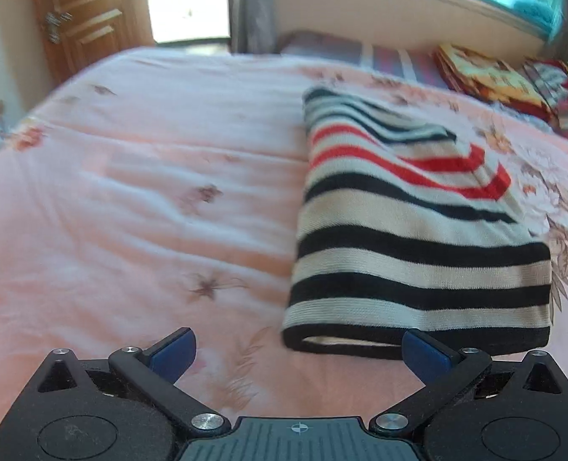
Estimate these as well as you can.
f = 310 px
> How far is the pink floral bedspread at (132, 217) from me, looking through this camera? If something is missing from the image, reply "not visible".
Approximately 26.5 cm.
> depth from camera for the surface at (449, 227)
Maybe 20.6 cm.
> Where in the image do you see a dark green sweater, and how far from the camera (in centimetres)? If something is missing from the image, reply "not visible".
not visible
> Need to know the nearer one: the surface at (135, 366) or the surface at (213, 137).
Closer: the surface at (135, 366)
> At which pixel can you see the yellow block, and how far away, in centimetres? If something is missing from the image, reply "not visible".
not visible
